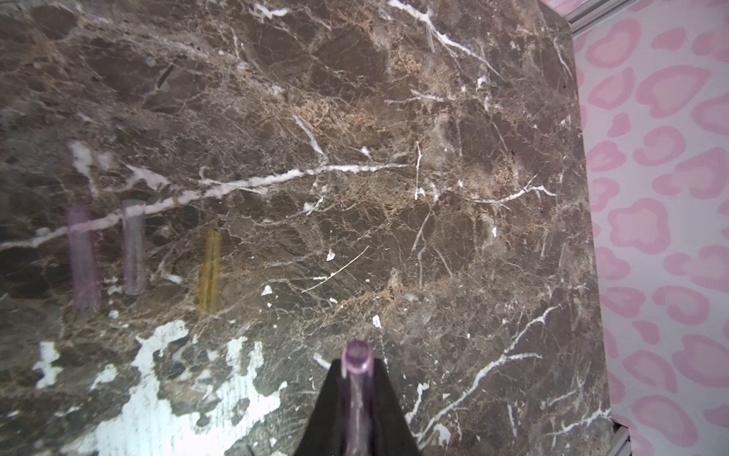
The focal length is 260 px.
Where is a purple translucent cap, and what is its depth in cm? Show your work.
Pixel: (358, 360)
Endpoints: (341, 357), (373, 357)
Size in the image = 373 − 341 = 32 px
Physical size ≈ 1.1 cm
Depth = focal length × physical size ÷ size in the image = 260 × 1.1 ÷ 32 = 8.9 cm
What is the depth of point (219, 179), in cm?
16.6
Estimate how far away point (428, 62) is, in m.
0.273
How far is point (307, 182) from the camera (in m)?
0.195
